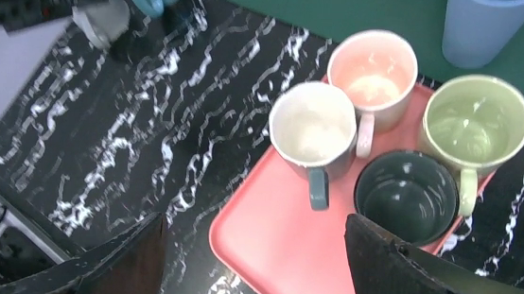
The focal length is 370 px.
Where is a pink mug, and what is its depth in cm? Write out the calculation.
Pixel: (373, 65)
Endpoints: (358, 33), (394, 125)
Size in pixels = sqrt((394 - 358)**2 + (125 - 33)**2) = 99 px
True size ~ 10.4 cm
Depth = focal length * true size / size in pixels = 370 * 10.4 / 99 = 38.9 cm
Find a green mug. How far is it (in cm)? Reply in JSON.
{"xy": [478, 117], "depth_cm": 38.0}
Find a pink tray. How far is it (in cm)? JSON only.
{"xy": [282, 246], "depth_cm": 43.2}
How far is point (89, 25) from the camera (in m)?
0.544
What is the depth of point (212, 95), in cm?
51.7
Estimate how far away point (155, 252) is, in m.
0.133
